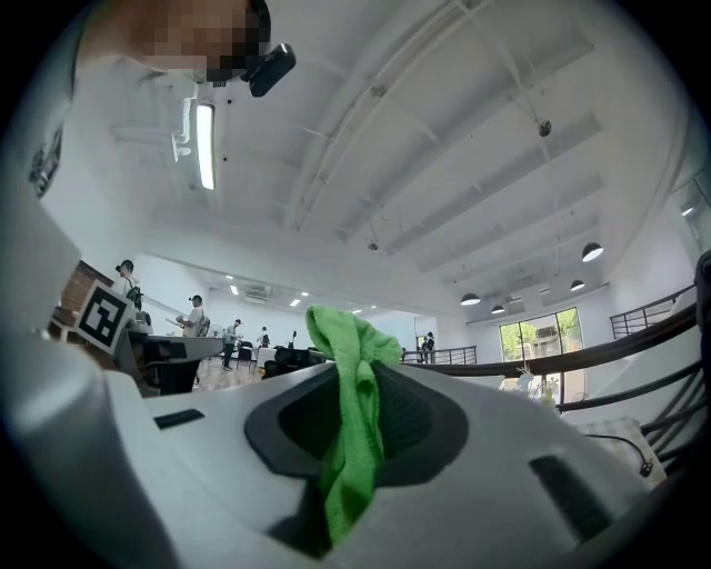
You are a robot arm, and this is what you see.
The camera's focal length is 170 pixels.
Which sits further from the lens, the point at (x=262, y=136) or the point at (x=216, y=382)? Format: JSON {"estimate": "point at (x=216, y=382)"}
Which sits further from the lens, the point at (x=508, y=309) or the point at (x=283, y=286)? Format: JSON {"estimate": "point at (x=508, y=309)"}
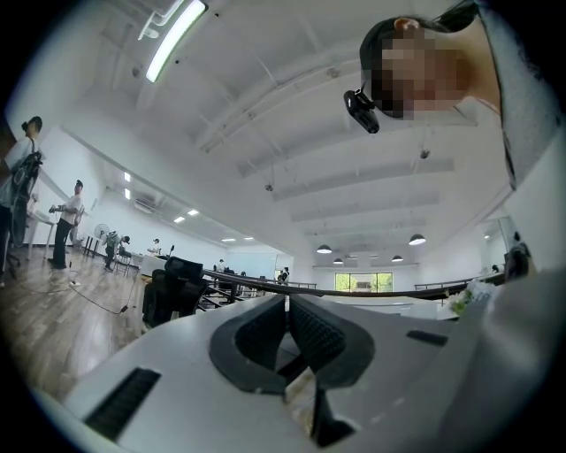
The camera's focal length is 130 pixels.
Which sits further from the lens, the point at (x=174, y=207) or the point at (x=302, y=128)? Format: JSON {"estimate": "point at (x=174, y=207)"}
Which sits further from the lens, the point at (x=332, y=117) or the point at (x=302, y=244)? Format: JSON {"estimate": "point at (x=302, y=244)"}
